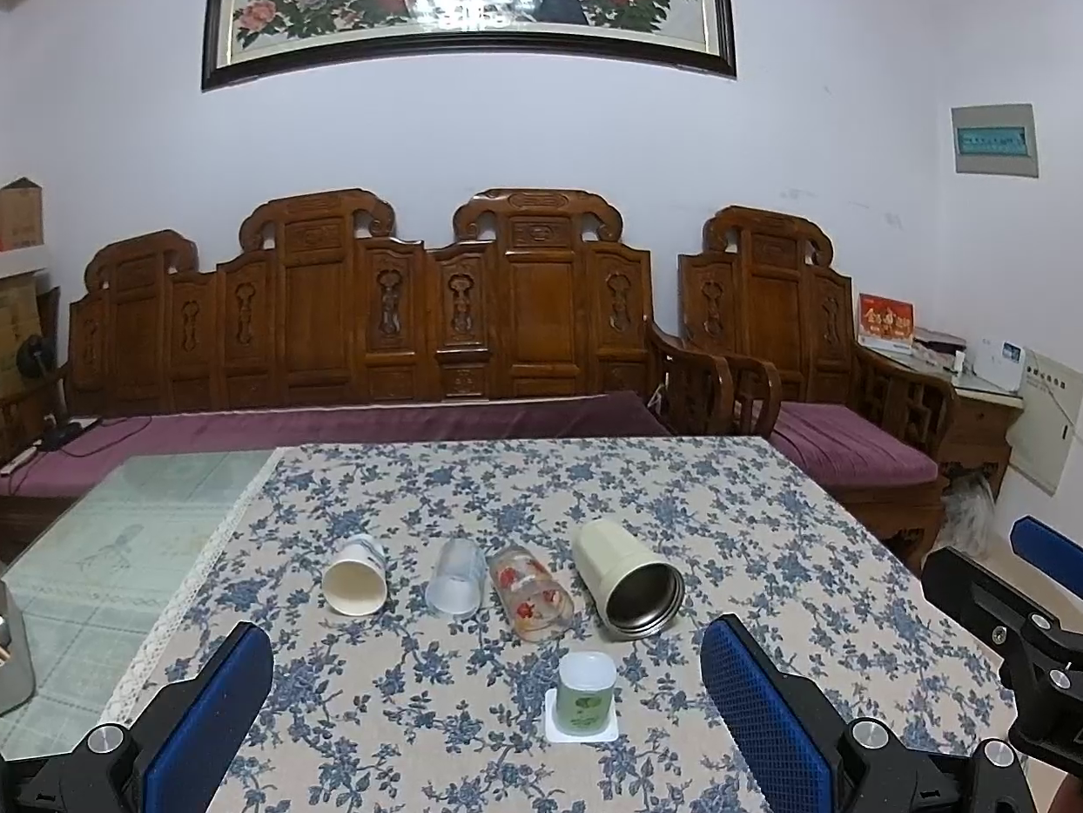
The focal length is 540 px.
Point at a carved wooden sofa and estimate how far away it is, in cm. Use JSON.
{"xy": [403, 334], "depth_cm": 159.3}
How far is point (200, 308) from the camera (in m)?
1.563
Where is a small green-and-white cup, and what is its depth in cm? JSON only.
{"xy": [584, 697], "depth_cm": 39.1}
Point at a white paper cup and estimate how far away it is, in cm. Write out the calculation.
Position in the image: (355, 573)
Edge pixels: (350, 538), (358, 618)
Span in the image = √((358 − 350)² + (618 − 538)²) = 80 px
Physical span ≈ 8.9 cm
Depth = focal length × physical span / span in the image = 540 × 8.9 / 80 = 60.1 cm
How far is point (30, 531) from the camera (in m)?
1.099
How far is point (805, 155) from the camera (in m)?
1.403
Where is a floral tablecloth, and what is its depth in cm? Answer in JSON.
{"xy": [454, 760], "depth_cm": 39.3}
